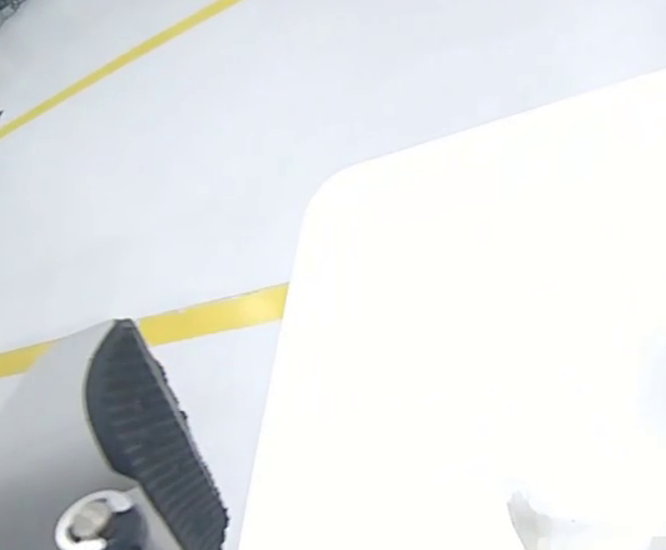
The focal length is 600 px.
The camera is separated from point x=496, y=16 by 1.53 meters.
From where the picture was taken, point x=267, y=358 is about 1.45 meters away.
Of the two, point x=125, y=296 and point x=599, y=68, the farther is point x=125, y=296.
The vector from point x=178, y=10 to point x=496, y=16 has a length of 1.66 meters.
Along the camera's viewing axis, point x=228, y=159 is 1.97 meters out.
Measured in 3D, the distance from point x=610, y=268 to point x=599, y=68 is 1.06 meters.
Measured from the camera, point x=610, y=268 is 0.38 meters away.
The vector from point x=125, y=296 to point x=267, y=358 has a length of 0.69 meters.
